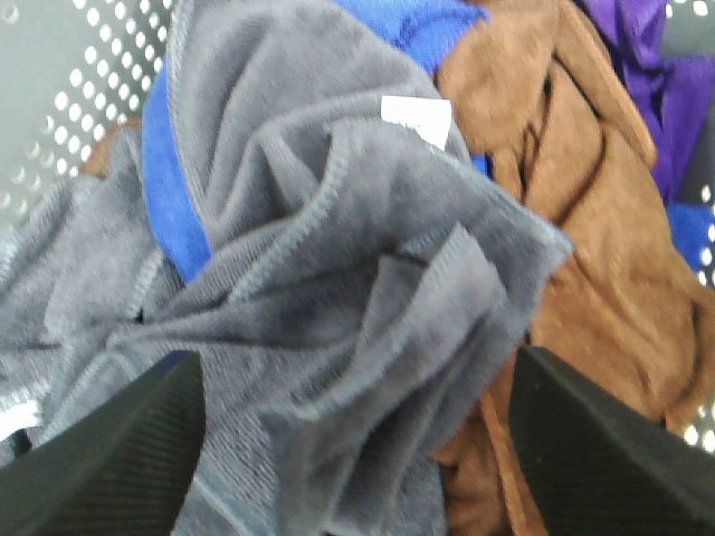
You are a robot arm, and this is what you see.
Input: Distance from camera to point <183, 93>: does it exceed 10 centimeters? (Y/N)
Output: Y
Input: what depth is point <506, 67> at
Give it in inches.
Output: 8.3 inches
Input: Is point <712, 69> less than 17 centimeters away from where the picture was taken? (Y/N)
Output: N
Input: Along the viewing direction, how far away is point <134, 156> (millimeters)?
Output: 223 millimeters
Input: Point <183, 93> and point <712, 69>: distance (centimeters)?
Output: 22.8 centimeters
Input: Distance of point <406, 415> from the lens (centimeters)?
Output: 16.8 centimeters
